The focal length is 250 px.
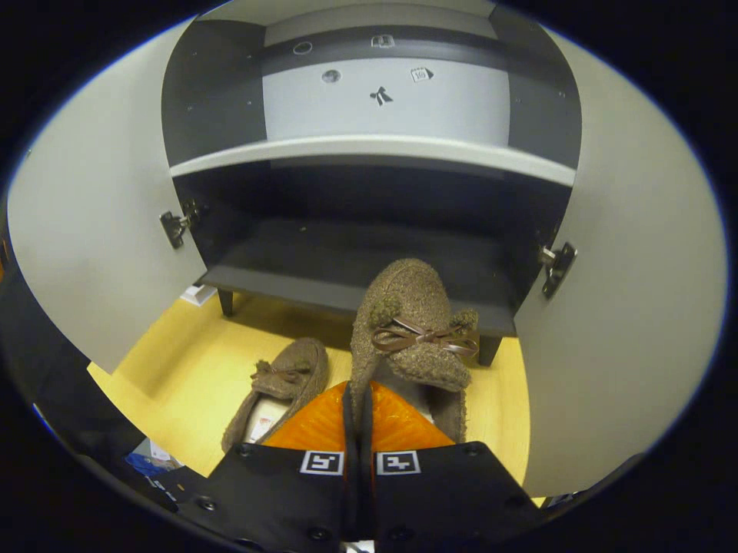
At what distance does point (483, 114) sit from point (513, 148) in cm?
8.7

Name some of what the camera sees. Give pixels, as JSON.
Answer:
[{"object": "brown shoe", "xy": [412, 322]}]

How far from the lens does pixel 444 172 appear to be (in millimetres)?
405

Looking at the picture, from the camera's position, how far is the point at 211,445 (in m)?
0.199

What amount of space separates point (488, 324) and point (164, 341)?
1.799 ft

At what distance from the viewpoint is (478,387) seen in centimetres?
29.9

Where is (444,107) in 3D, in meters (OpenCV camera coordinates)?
(0.139, -0.342, 0.323)

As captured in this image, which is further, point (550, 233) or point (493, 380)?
point (493, 380)

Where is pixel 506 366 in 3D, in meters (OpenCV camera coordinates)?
(0.224, 0.162, 0.324)

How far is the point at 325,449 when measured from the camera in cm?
7.1

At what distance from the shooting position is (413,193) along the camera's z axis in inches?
17.50

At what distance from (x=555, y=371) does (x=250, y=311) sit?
0.467m

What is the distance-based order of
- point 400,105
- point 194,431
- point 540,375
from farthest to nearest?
point 400,105, point 194,431, point 540,375

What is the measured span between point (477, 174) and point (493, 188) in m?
0.043

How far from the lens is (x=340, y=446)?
74 mm

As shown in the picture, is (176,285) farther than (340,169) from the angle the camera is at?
No

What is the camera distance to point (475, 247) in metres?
0.387

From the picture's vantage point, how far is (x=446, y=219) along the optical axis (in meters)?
0.454
